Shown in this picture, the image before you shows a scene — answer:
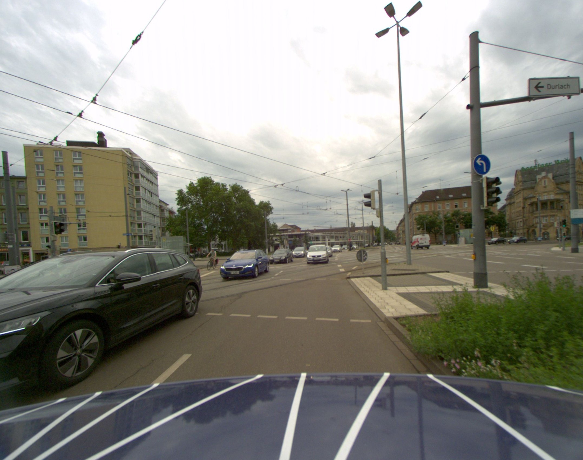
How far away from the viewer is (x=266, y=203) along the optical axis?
79947 mm

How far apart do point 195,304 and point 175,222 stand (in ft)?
189

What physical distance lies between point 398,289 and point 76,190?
2456 inches

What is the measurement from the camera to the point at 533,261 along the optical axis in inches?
606

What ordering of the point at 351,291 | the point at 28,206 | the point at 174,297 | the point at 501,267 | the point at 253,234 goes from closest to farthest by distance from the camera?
the point at 174,297 < the point at 351,291 < the point at 501,267 < the point at 28,206 < the point at 253,234

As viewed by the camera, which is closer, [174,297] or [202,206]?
[174,297]

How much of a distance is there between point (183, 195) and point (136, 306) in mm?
65015

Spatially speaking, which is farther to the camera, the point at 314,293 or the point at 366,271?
the point at 366,271

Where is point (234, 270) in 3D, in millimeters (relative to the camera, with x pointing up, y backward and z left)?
(-2022, -12023, 2768)

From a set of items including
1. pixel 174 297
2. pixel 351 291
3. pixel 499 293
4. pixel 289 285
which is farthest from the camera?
pixel 289 285

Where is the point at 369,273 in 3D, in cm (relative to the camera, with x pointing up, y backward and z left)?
(-214, -1175, -385)

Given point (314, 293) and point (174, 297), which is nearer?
point (174, 297)

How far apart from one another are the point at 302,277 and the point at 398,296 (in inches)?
241

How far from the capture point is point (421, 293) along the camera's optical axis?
7080mm

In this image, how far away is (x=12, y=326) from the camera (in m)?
2.60

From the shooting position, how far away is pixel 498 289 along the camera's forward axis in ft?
22.6

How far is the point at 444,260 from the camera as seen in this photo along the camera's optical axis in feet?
59.7

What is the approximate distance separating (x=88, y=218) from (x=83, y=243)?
4.94 metres

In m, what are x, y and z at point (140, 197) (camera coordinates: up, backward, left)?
(6.80, -56.49, 32.89)

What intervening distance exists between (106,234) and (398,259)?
54234 mm

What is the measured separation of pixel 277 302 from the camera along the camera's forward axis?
287 inches

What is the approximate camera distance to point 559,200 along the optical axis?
238ft

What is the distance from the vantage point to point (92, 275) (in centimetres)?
464
